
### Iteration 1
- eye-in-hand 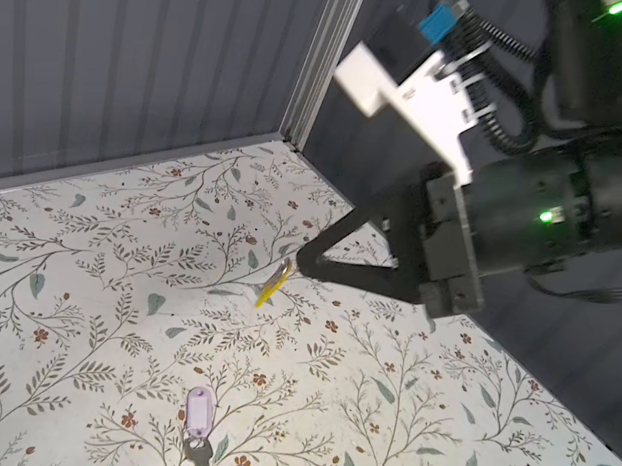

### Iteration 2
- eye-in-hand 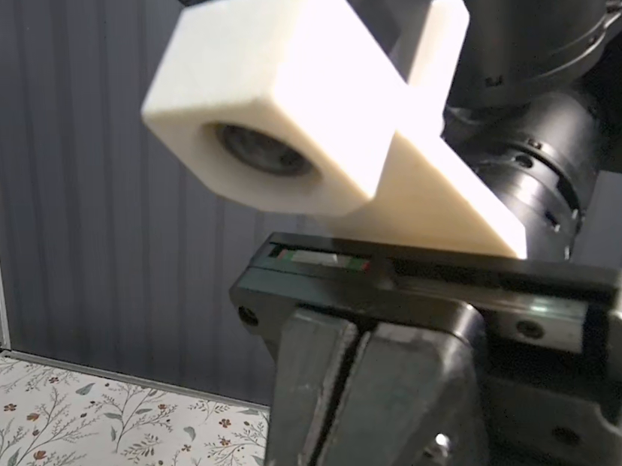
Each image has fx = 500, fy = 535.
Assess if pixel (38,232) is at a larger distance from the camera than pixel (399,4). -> Yep
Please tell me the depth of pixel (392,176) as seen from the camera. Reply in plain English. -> Roughly 10.5 centimetres.
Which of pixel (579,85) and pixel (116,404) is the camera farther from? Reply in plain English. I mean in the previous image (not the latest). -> It's pixel (116,404).
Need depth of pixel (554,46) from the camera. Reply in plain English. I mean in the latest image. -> Its depth is about 15.8 centimetres.
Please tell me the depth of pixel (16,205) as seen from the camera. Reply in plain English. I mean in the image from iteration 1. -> Roughly 53.6 centimetres.
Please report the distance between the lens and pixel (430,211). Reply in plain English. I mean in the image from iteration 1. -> It's roughly 27.5 centimetres from the lens.
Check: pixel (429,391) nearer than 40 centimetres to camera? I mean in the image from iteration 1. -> Nope
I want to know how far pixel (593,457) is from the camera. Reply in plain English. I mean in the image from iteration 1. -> 62.1 centimetres.
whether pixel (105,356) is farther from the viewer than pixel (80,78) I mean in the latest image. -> Yep
